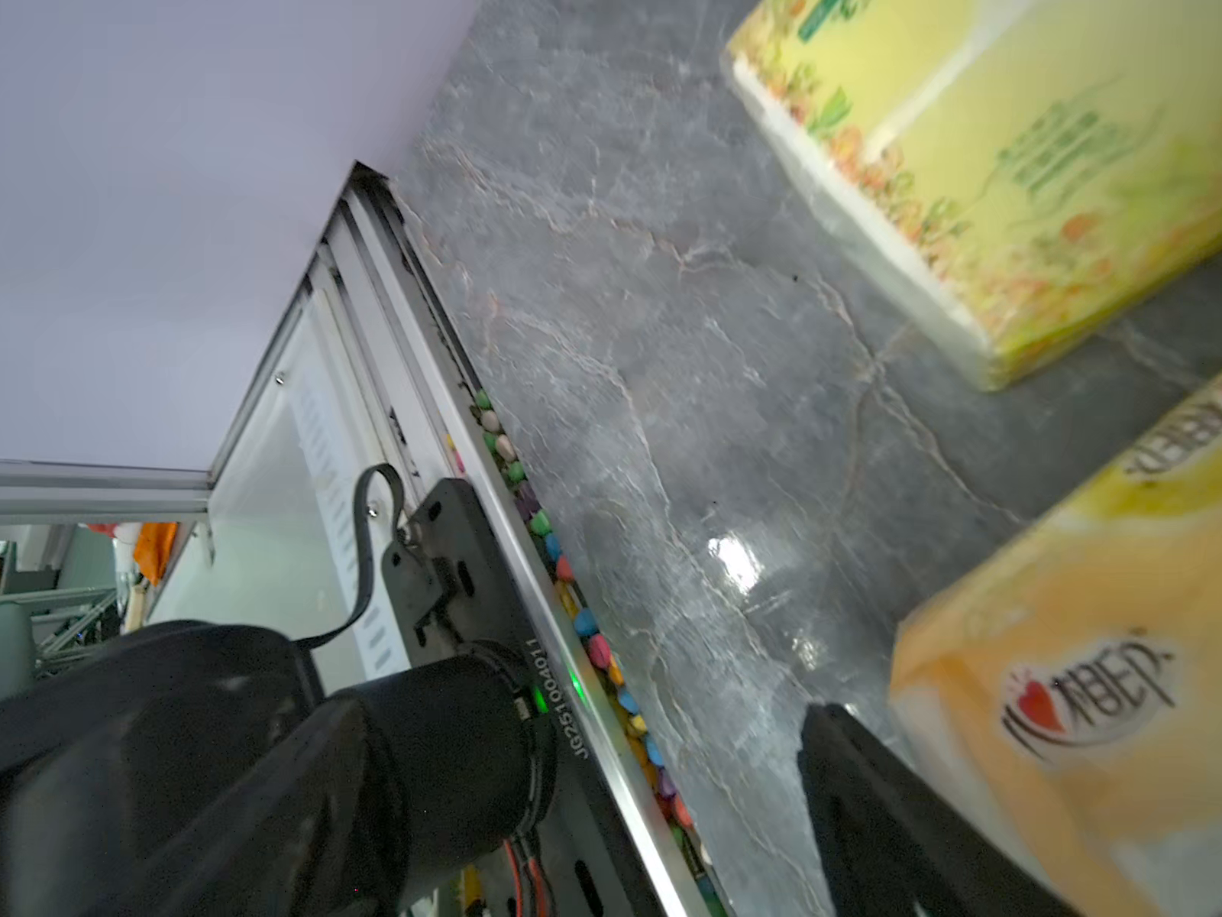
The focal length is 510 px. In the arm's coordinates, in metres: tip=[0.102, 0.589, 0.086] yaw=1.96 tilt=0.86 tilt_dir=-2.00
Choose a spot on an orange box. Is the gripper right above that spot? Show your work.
Orange box: pixel (1110, 715)
Where the gripper would land: (734, 658)
Offset right in the picture ≈ 0.075 m
Offset up in the picture ≈ 0.009 m, after correcting for the viewing angle (in raw pixels, the point is below the landing spot)
Picture right, in the arm's axes = (cos(yaw), sin(yaw)) = (cos(1.96), sin(1.96)) = (-0.379, 0.925)
Picture up, in the arm's axes = (-sin(yaw), cos(yaw)) = (-0.925, -0.379)
Move = offset right * picture right + offset up * picture up = 0.075 * (-0.379, 0.925) + 0.009 * (-0.925, -0.379) = (-0.037, 0.066) m
New position = tip + move = (0.102, 0.589) + (-0.037, 0.066) = (0.065, 0.655) m
Length of the move = sqrt((-0.037)^2 + 0.066^2) = 0.076 m
Lined up (within 0.02 m)? 0.076 >= 0.02, so no
